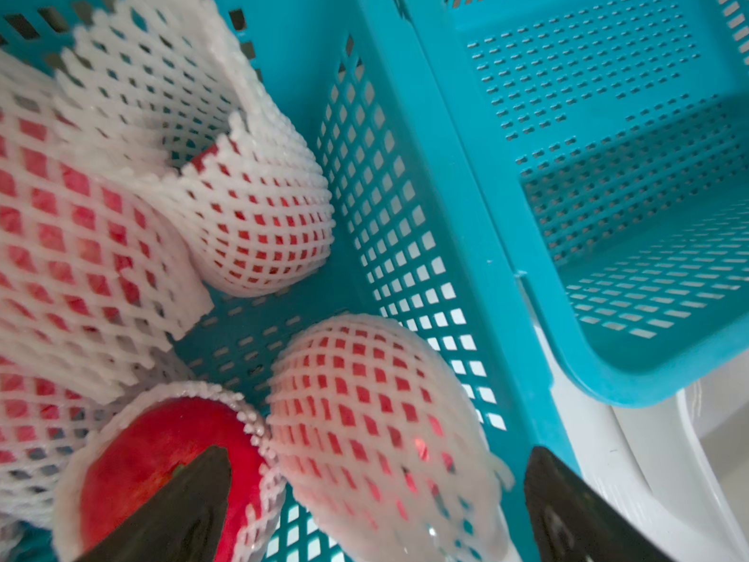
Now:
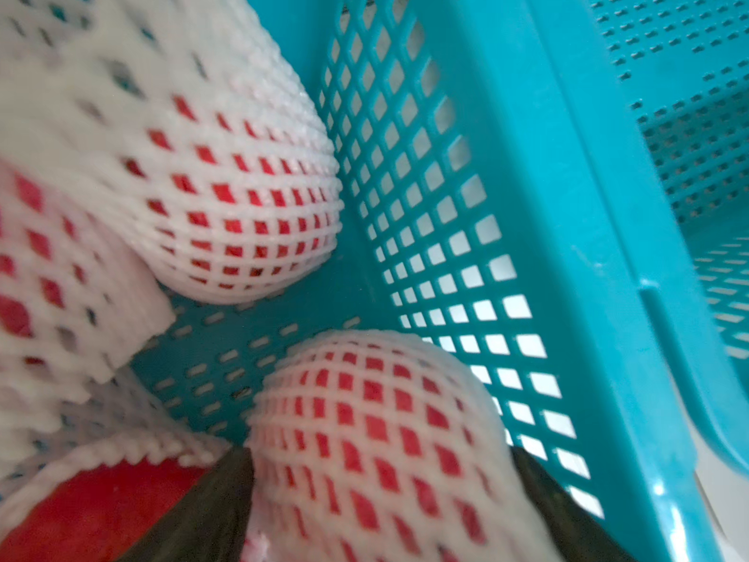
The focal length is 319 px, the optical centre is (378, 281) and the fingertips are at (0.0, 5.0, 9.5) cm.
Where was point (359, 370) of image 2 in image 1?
[350, 337]
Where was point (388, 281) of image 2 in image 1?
[370, 281]
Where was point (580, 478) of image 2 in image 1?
[491, 404]
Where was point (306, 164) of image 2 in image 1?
[308, 198]
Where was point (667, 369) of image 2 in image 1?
[539, 327]
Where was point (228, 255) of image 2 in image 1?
[258, 257]
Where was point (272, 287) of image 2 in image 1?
[282, 283]
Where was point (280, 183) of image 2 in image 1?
[291, 211]
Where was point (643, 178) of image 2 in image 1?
[518, 208]
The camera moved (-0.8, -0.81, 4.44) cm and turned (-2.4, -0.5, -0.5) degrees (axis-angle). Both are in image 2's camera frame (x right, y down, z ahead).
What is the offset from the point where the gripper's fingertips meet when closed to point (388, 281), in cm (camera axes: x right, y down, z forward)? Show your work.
Same point in image 1: (370, 281)
Lens distortion: small
Without the rotation = (370, 281) rotated by (2.4, 0.5, 0.5) degrees = (373, 268)
Shift in x = 373 - 388 = -15 px
Pixels from centre = 373 - 378 = -5 px
Depth = (focal length * move right - pixels from centre * move ahead) / shift = (319 * (-0.8) - (-5) * 4.44) / (-15) = (-255.2 - (-22.2)) / (-15) = -233 / (-15) = 15.5 cm
Right of the camera = (x - centre x) * depth / focal length = (388 - 378) * 15.5 / 319 = 0.5 cm
Down from the camera = (y - centre y) * depth / focal length = (281 - 281) * 15.5 / 319 = 0.0 cm
Offset = (right, down, depth) - fingertips = (0.5, 0.0, 15.5) - (0.0, 5.0, 9.5) = (0.5, -5.0, 6.0) cm
Between the fingers? no
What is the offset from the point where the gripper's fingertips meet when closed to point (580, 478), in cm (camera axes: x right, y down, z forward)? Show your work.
Same point in image 1: (491, 404)
Lens distortion: small
Without the rotation = (491, 404) rotated by (2.4, 0.5, 0.5) degrees = (491, 390)
Shift in x = 491 - 580 = -89 px
Pixels from centre = 491 - 378 = 113 px
Depth = (focal length * move right - pixels from centre * move ahead) / shift = (319 * (-0.8) - 113 * 4.44) / (-89) = (-255.2 - 501.72) / (-89) = -756.92 / (-89) = 8.5 cm
Right of the camera ~ 5.4 cm
Down from the camera ~ 4.9 cm
Offset = (right, down, depth) - fingertips = (5.4, 4.9, 8.5) - (0.0, 5.0, 9.5) = (5.4, -0.1, -1.0) cm
Between the fingers? no
